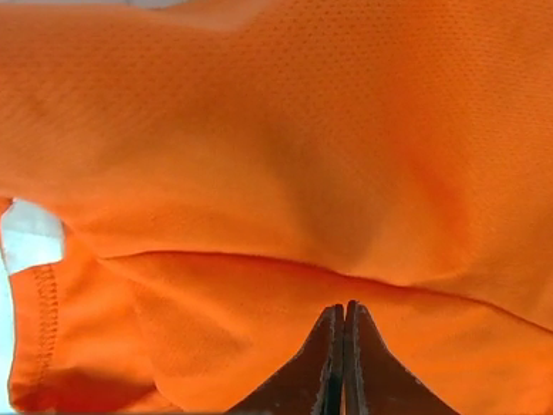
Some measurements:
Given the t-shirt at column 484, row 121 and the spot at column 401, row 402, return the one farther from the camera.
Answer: The t-shirt at column 484, row 121.
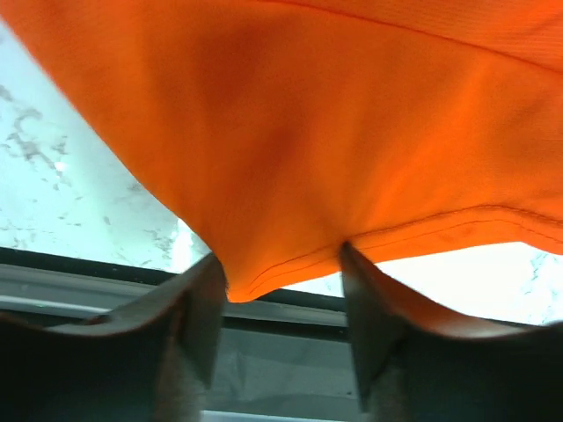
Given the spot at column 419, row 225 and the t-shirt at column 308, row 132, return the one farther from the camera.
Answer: The spot at column 419, row 225.
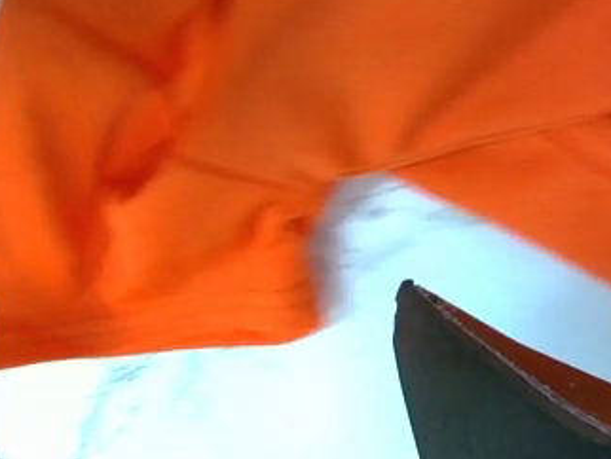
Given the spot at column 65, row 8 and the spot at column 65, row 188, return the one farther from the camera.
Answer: The spot at column 65, row 188.
